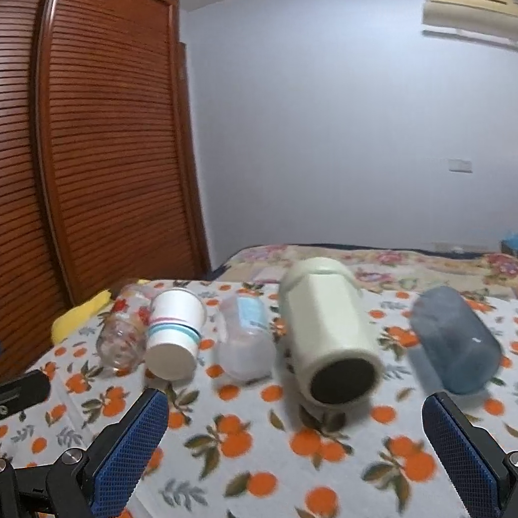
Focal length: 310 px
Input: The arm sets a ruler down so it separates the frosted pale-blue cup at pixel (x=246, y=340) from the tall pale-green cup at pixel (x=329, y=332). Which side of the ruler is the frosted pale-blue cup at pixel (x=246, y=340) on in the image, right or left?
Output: left
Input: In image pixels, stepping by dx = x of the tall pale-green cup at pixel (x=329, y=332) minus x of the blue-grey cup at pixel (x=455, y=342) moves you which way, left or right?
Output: left
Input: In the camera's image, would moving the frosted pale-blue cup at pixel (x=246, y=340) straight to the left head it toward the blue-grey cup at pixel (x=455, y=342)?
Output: no
